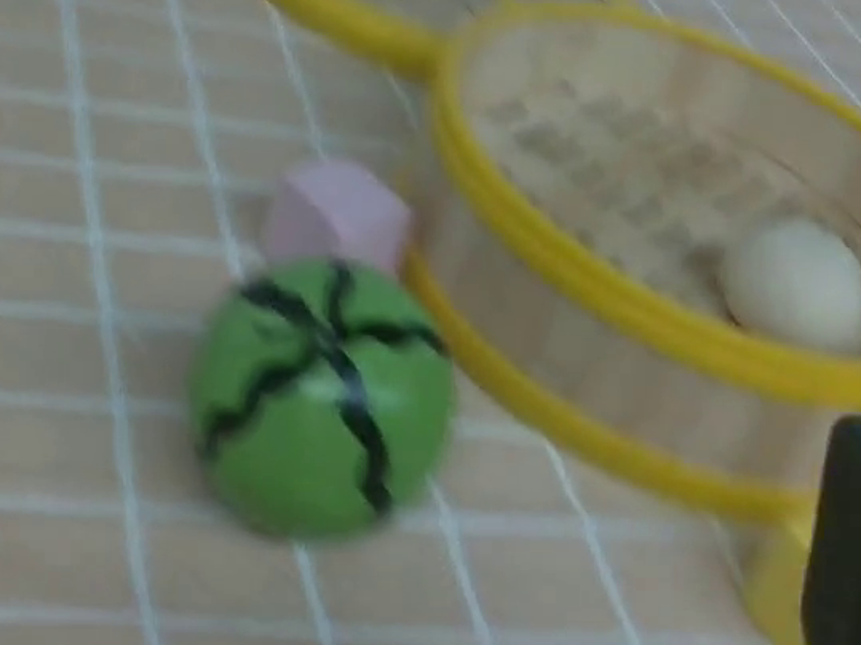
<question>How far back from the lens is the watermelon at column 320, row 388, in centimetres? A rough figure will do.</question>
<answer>37 centimetres.</answer>
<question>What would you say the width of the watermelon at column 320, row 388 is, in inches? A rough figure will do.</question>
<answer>3 inches.</answer>
